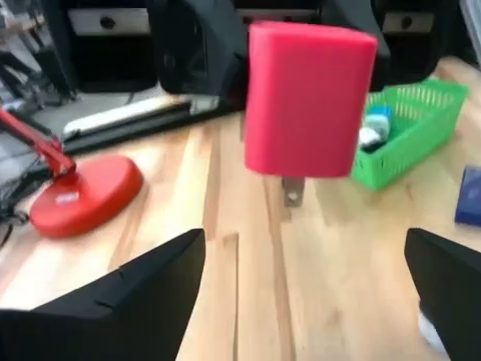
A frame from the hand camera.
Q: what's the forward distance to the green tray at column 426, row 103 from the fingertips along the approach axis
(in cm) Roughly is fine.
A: Approx. 30 cm
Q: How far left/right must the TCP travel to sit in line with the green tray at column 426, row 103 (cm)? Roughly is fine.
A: 16 cm right
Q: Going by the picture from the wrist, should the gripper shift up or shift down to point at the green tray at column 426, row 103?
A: Up
